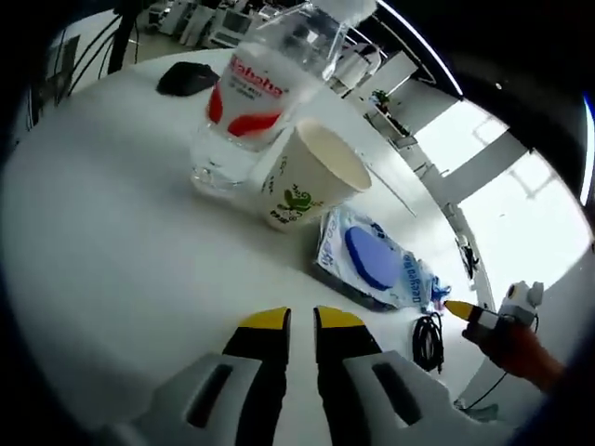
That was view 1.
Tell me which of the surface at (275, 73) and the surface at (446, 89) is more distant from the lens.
The surface at (446, 89)

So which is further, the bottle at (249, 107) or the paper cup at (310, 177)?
The paper cup

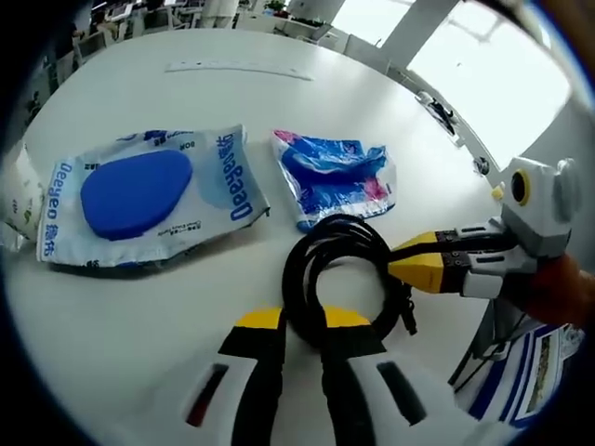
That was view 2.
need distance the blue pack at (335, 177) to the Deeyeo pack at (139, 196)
0.168 m

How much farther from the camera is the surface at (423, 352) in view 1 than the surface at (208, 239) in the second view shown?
0.101 m

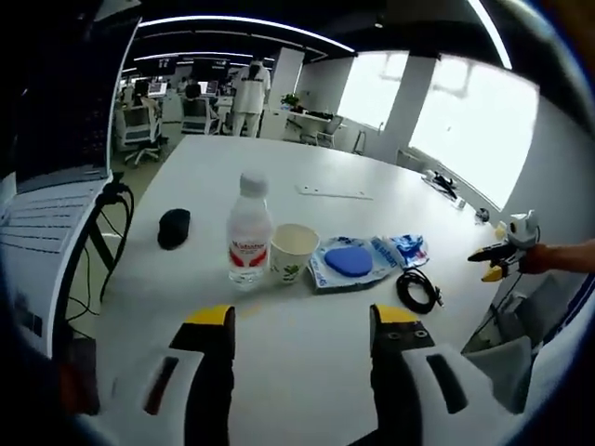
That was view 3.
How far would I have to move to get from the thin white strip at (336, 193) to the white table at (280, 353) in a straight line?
0.521 m

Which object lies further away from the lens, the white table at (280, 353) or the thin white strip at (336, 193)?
The thin white strip

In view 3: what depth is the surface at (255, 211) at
0.202 m

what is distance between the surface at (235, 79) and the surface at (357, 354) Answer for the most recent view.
3.121 m

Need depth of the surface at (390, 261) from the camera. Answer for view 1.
0.259 m

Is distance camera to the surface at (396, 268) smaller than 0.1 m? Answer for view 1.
No

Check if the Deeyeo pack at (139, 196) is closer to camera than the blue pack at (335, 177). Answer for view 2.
Yes

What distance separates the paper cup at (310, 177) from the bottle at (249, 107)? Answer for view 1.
0.057 m

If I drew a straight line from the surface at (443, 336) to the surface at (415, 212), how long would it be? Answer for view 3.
0.566 m

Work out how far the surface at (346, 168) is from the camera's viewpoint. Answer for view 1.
0.159 m

